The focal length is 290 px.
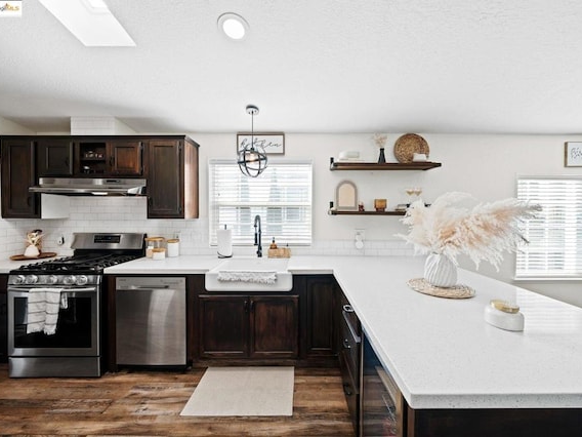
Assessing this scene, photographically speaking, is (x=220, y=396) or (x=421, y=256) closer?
(x=220, y=396)

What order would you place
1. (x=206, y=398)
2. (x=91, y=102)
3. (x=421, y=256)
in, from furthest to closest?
(x=421, y=256) → (x=91, y=102) → (x=206, y=398)

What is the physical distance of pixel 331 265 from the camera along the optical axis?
9.38ft

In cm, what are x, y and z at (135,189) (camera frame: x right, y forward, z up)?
(-160, 301, 30)

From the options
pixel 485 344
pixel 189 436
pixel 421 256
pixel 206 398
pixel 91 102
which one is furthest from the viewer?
pixel 421 256

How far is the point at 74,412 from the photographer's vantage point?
2.20 meters

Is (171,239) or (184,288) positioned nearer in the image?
(184,288)

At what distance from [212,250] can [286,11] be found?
8.52ft

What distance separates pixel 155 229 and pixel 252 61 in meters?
2.29

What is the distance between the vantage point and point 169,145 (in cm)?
310

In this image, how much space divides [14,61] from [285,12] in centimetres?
210

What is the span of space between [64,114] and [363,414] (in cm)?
388

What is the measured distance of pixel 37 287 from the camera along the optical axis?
8.62 feet

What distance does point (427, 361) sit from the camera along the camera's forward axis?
95cm

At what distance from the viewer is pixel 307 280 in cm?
275

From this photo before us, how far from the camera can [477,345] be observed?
1.06m

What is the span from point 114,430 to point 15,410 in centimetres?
89

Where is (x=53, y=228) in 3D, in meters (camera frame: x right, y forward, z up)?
(-2.80, 3.48, -0.12)

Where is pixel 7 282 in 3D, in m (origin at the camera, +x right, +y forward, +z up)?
(-2.64, 2.76, -0.60)

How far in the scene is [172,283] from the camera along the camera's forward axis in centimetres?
272

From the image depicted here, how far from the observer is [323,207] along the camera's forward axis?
348cm

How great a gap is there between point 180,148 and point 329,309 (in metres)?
2.27

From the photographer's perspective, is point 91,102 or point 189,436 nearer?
point 189,436
